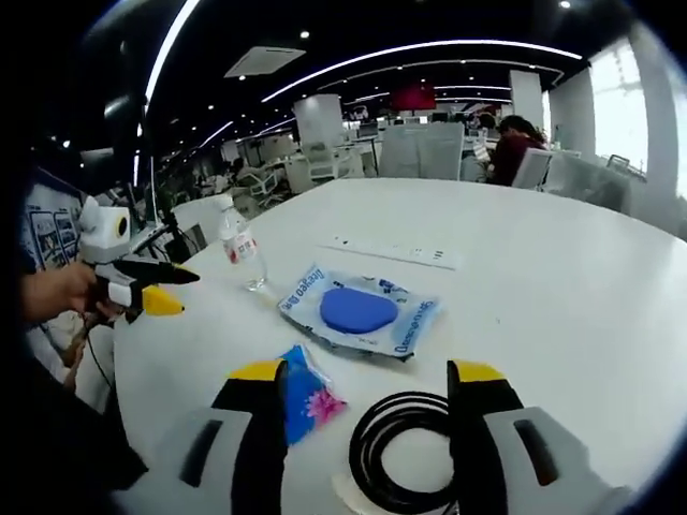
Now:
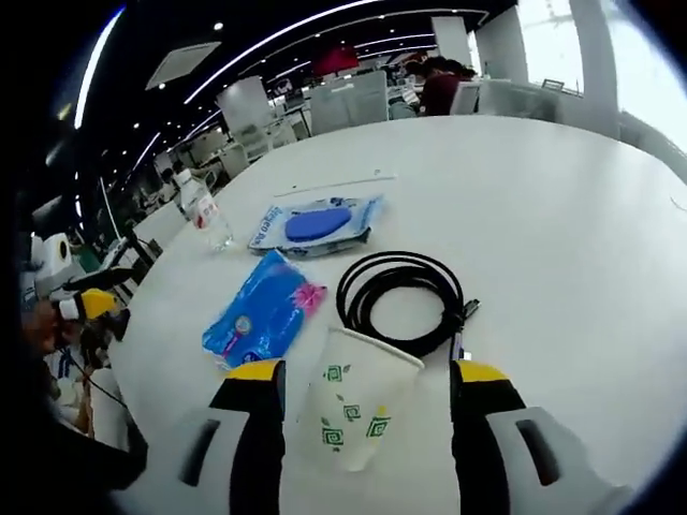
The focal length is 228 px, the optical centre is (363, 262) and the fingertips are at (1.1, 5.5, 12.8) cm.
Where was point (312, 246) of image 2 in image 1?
[344, 345]
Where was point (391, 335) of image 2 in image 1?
[400, 481]
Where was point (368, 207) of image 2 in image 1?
[419, 315]
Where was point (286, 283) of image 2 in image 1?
[303, 386]
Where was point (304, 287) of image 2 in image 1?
[323, 394]
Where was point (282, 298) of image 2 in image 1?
[296, 399]
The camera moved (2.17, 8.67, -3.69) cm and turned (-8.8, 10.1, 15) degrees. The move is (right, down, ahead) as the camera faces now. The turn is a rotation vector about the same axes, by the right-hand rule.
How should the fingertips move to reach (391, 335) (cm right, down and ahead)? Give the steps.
Match in image 1: (400, 481)
Lens distortion: too large to triangulate
Depth ≈ 19.6 cm
Right of the camera ≈ 2.5 cm
Down from the camera ≈ 6.5 cm
Offset = (right, down, depth) − fingertips = (2.5, 6.5, 19.6) − (1.1, 5.5, 12.8) = (1.4, 1.0, 6.8) cm
Between the fingers? no
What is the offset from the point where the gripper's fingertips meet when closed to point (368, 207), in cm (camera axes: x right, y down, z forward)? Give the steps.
Match in image 1: (419, 315)
Lens distortion: small
Without the rotation = (419, 315) rotated by (8.8, -10.1, -15) degrees = (384, 268)
Shift in y = 268 − 207 = 61 px
Pixels from centre = 268 − 262 = 6 px
Depth = (focal length × move down − pixels from centre × move ahead) ÷ shift = (228 × 8.67 − 6 × (-3.69)) ÷ 61 = (1976.76 − (-22.14)) ÷ 61 = 1998.9 ÷ 61 = 32.8 cm
Right of the camera ≈ 0.7 cm
Down from the camera ≈ -8.1 cm
Offset = (right, down, depth) − fingertips = (0.7, -8.1, 32.8) − (1.1, 5.5, 12.8) = (-0.4, -13.6, 20.0) cm
Between the fingers? no
